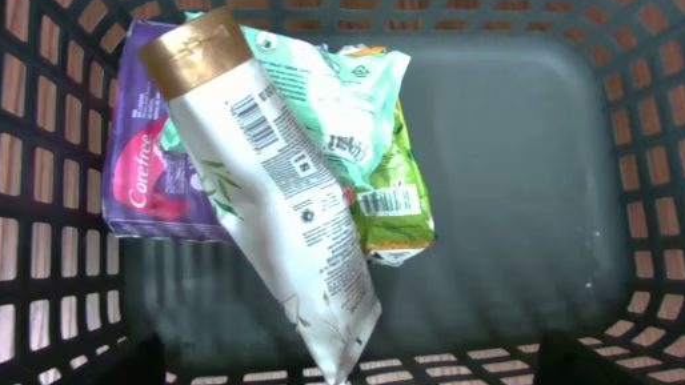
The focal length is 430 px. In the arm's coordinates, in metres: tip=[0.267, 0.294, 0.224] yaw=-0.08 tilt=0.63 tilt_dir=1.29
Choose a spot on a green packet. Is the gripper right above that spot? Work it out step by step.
Green packet: pixel (337, 88)
Spot straight below the gripper: (300, 305)
Offset right in the picture ≈ 0.017 m
Offset up in the picture ≈ 0.118 m
Picture right, in the arm's axes = (cos(yaw), sin(yaw)) = (cos(-0.08), sin(-0.08)) = (0.997, -0.080)
Picture up, in the arm's axes = (-sin(yaw), cos(yaw)) = (0.080, 0.997)
Move = offset right × picture right + offset up × picture up = 0.017 × (0.997, -0.080) + 0.118 × (0.080, 0.997) = (0.026, 0.116) m
Goal = tip + move = (0.267, 0.294) + (0.026, 0.116) = (0.293, 0.410) m
Distance to move = √(0.026² + 0.116²) = 0.119 m
Lined up (within 0.02 m)? 0.119 ≥ 0.02, so no
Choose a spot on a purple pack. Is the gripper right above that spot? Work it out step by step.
Purple pack: pixel (157, 205)
Spot straight below the gripper: (300, 305)
Offset right in the picture ≈ -0.079 m
Offset up in the picture ≈ 0.053 m
Picture right, in the arm's axes = (cos(yaw), sin(yaw)) = (cos(-0.08), sin(-0.08)) = (0.997, -0.080)
Picture up, in the arm's axes = (-sin(yaw), cos(yaw)) = (0.080, 0.997)
Move = offset right × picture right + offset up × picture up = -0.079 × (0.997, -0.080) + 0.053 × (0.080, 0.997) = (-0.075, 0.059) m
Goal = tip + move = (0.267, 0.294) + (-0.075, 0.059) = (0.192, 0.353) m
Distance to move = √((-0.075)² + 0.059²) = 0.095 m
Lined up (within 0.02 m)? 0.095 ≥ 0.02, so no
